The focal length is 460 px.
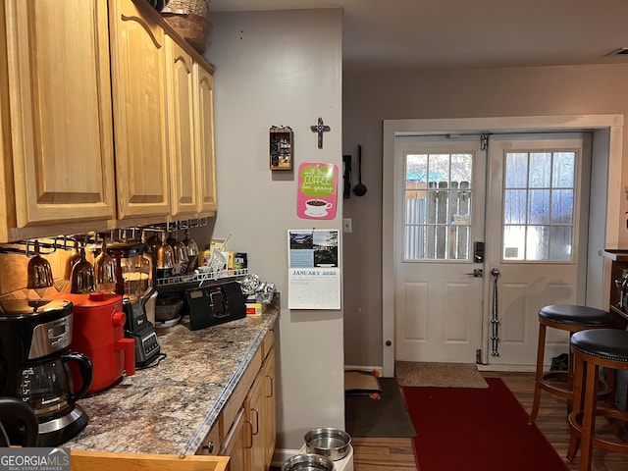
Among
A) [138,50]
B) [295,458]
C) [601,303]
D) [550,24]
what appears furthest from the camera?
[601,303]

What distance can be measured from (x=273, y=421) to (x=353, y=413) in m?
0.92

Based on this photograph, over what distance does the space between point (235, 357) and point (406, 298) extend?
2.50m

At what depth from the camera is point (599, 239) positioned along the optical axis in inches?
141

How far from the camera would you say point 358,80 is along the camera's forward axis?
3.66 meters

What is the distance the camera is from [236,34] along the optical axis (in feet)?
8.04

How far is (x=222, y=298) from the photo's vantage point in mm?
2246

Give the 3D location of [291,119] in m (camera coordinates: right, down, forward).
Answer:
(-0.12, -0.62, 2.46)

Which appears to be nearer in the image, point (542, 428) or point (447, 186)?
point (542, 428)

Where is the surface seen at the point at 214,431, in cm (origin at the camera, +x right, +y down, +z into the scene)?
(-30, 60, 141)

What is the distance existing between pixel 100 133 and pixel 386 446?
2.38 m

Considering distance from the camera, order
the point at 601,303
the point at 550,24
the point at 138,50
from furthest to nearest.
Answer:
the point at 601,303, the point at 550,24, the point at 138,50

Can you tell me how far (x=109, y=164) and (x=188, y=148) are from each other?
733 millimetres

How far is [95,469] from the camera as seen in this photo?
101cm

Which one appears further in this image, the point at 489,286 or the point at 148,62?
the point at 489,286

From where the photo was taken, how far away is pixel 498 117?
11.7 ft

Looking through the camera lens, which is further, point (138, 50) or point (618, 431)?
point (618, 431)

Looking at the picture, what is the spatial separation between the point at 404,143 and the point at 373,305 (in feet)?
4.51

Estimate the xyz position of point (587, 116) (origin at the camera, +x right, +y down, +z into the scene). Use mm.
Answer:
(2051, -895, 3463)

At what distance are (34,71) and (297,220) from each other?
1558 mm

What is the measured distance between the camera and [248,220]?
2.53 m

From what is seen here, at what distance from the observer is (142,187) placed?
1.62 meters

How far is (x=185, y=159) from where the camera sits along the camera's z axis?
2.07 meters
